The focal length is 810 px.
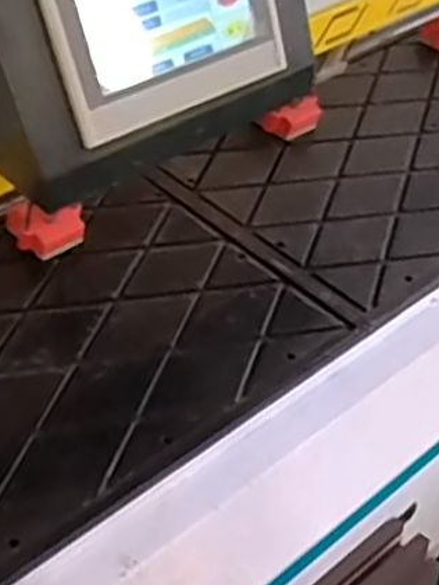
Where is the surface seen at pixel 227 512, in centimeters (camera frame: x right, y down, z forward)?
(0.8, 22.0, 79.4)

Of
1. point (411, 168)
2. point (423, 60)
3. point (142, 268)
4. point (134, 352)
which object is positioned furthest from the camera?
point (423, 60)

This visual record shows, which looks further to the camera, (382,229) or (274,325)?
(382,229)

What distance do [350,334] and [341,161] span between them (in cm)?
35.6

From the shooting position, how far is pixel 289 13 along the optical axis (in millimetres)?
689

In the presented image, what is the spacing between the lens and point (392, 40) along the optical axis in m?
1.412

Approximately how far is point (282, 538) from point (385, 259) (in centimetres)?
37.0

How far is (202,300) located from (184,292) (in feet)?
0.087

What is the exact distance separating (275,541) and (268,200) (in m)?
0.462

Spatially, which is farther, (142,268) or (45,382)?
(142,268)

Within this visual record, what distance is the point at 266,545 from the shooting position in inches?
33.30

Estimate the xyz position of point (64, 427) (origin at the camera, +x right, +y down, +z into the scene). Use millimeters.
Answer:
(-158, 138, 815)

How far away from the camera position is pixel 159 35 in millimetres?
628

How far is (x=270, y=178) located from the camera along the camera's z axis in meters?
1.136

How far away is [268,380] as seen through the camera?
34.13 inches

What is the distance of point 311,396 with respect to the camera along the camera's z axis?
884mm

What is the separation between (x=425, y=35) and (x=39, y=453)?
101.5 cm

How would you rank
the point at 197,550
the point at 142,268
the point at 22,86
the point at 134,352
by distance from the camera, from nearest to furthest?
the point at 22,86
the point at 197,550
the point at 134,352
the point at 142,268

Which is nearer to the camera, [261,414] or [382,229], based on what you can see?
[261,414]

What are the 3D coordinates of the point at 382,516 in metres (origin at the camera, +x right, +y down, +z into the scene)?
(0.210, 0.288, 1.025)

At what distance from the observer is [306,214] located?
1.086m

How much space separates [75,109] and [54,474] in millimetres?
364

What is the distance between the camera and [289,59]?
0.700 metres
